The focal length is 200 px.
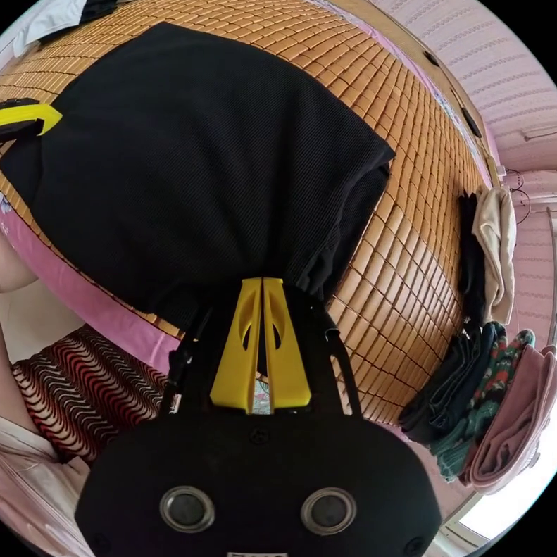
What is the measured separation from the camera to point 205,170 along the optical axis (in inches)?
6.70

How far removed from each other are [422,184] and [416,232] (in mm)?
120

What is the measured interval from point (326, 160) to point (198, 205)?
0.492 feet

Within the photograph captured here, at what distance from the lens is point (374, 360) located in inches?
11.32

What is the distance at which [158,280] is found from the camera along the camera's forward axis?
0.564 ft

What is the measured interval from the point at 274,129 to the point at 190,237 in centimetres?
15.4

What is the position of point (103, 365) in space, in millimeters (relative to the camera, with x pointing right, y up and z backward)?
(-431, -219, -342)

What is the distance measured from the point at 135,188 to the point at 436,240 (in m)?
0.494

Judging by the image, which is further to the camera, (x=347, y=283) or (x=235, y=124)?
(x=347, y=283)

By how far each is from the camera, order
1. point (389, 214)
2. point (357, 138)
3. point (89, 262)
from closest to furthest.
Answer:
point (89, 262) < point (357, 138) < point (389, 214)

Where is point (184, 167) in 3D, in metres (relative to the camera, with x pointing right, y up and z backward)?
(-0.090, 0.110, -0.163)

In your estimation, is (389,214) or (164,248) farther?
(389,214)

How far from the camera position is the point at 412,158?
0.305m

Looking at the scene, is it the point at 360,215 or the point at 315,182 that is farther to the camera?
the point at 360,215

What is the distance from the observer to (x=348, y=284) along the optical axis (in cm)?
25.8

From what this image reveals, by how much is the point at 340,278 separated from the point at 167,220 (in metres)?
0.209

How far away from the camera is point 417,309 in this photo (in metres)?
0.315

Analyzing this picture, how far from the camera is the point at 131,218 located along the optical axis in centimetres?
15.6

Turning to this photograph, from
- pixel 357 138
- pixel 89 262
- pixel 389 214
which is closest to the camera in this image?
pixel 89 262

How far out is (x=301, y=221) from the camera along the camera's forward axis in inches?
7.61

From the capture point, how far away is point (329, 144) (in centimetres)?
20.4

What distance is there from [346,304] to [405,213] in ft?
0.628

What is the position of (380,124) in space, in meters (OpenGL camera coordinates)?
(0.196, 0.283, -0.275)
